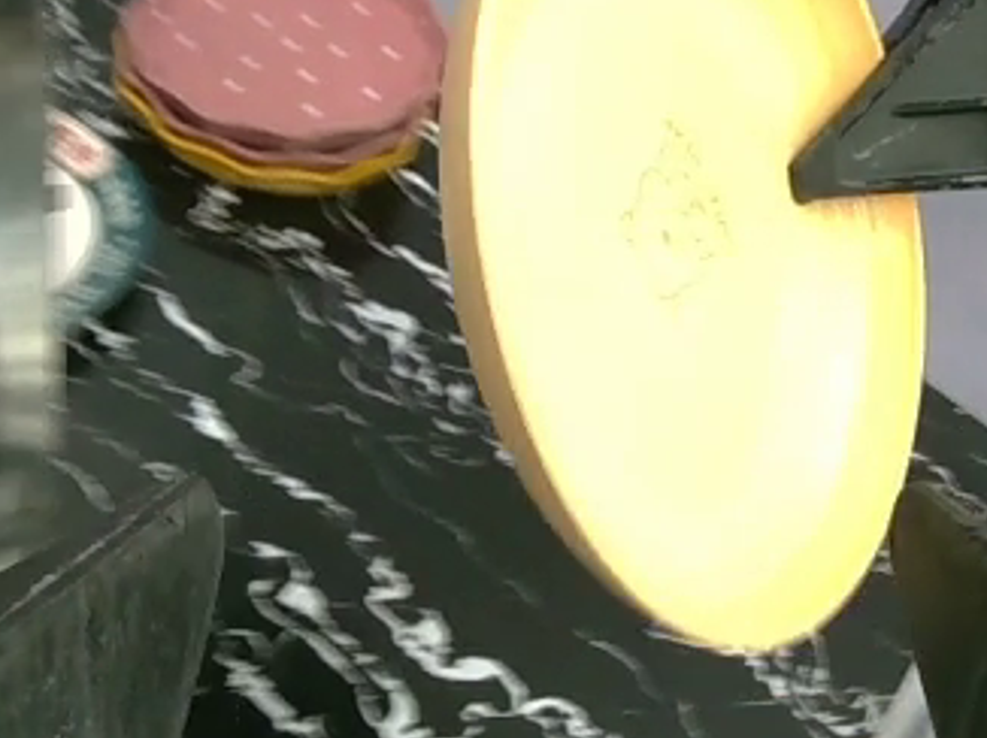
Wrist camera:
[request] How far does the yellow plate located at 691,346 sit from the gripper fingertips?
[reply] About 169 mm
